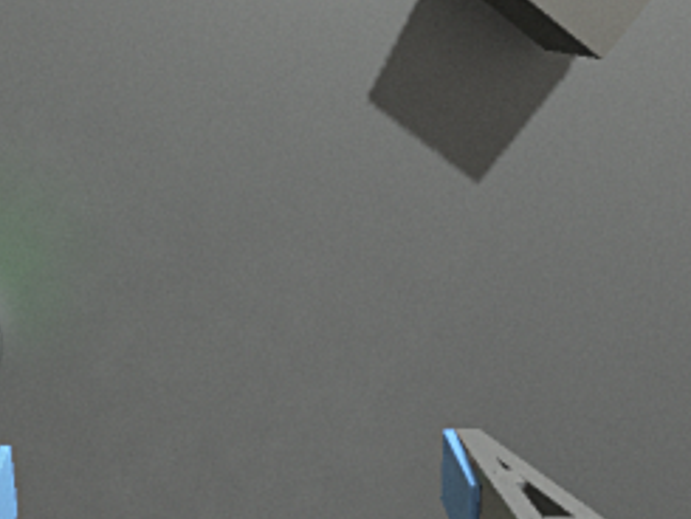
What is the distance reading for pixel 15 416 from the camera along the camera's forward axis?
324 mm

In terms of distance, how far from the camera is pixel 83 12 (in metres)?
0.288

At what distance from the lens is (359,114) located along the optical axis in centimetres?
31.5

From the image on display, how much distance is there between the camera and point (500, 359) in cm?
35.2

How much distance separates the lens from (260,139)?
1.021 feet

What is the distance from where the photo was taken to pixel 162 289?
1.050ft

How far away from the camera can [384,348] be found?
13.48 inches
